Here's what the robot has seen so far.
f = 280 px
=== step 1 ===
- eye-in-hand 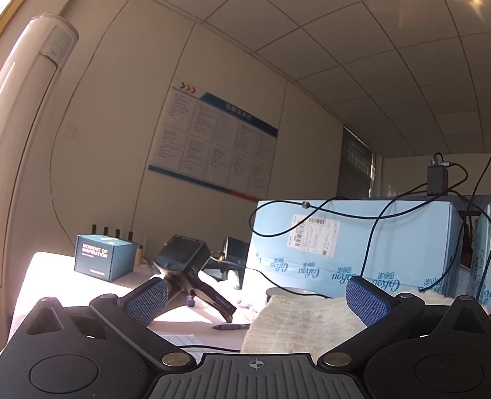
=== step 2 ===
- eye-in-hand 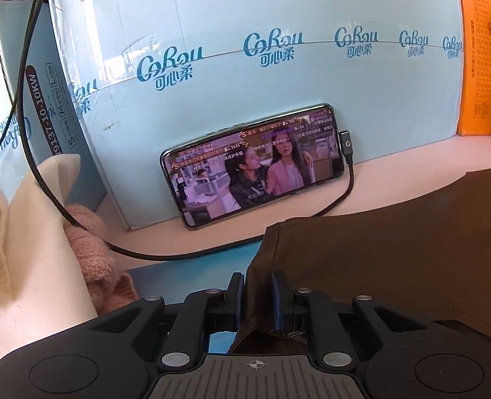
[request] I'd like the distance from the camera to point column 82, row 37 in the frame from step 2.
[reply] 16 cm
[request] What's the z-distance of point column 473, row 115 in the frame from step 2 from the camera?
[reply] 31 cm
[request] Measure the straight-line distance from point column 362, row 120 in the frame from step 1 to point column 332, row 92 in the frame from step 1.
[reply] 75 cm
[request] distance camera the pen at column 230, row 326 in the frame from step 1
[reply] 47 cm
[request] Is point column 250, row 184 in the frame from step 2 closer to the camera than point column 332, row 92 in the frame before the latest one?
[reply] yes
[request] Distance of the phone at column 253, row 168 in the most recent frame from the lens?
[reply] 24 cm
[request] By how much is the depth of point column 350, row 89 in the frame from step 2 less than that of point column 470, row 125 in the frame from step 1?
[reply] 224 cm
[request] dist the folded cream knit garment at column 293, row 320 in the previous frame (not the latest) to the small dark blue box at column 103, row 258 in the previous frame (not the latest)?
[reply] 52 cm
